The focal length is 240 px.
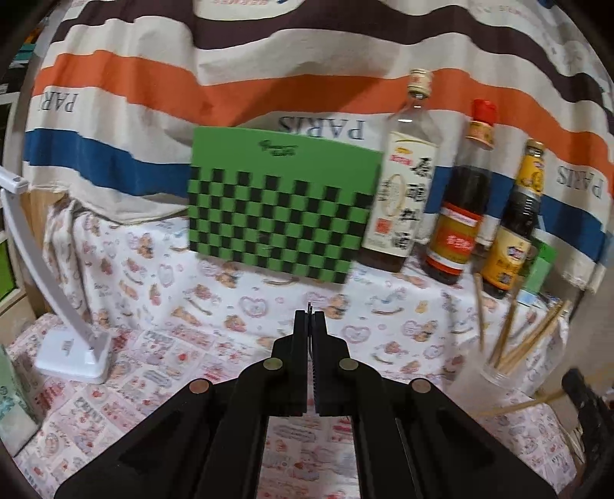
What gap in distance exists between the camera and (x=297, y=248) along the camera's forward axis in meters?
0.223

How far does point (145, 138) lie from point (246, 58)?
6.40 inches

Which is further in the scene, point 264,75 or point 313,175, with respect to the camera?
point 264,75

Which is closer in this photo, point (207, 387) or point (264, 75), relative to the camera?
point (207, 387)

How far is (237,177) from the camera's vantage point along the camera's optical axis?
7.84 inches

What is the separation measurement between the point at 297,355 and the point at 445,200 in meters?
0.276

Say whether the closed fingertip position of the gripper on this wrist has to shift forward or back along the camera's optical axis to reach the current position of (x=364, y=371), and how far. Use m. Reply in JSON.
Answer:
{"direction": "back", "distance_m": 0.057}

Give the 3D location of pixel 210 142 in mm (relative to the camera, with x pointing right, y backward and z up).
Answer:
(-87, -187, 105)

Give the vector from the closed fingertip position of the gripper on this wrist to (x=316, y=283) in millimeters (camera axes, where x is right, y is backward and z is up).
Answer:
(12, -130, 5)

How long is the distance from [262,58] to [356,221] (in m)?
0.218

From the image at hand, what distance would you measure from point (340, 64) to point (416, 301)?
0.310 metres

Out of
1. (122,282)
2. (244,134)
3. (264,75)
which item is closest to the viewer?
(244,134)

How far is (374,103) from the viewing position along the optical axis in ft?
0.915

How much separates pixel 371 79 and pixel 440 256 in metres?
0.265

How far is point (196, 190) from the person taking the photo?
8.18 inches

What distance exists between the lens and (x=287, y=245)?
0.223 m

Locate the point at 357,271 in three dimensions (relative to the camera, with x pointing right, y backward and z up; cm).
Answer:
(5.9, -26.4, -1.7)

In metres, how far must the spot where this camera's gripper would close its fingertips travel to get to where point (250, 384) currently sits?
0.066

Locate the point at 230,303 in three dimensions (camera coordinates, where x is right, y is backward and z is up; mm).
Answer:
(-95, -283, -59)

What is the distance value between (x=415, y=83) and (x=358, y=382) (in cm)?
29.5

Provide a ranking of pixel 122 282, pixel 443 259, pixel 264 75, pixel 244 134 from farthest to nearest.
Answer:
pixel 122 282 > pixel 443 259 > pixel 264 75 > pixel 244 134

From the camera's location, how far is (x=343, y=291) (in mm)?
263

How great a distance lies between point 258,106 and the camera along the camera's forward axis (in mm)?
246

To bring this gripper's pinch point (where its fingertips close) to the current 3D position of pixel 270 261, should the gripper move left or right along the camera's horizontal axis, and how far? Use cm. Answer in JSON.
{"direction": "left", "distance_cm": 3.5}

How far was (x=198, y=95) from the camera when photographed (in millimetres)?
226

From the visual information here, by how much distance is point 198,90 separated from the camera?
22.3 cm
